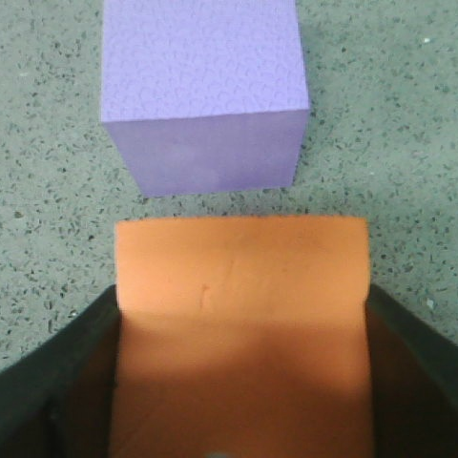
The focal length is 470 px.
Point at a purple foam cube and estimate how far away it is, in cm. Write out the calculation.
Location: (206, 100)
Opposite edges: (101, 97), (307, 97)
Apparent span = 307 - 101 = 206 px
Actual span ≈ 5.9 cm
Distance from the camera = focal length × actual span / apparent span = 470 × 5.9 / 206 = 13.5 cm
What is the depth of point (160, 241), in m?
0.104
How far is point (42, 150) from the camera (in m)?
0.196
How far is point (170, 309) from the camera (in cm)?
10.1
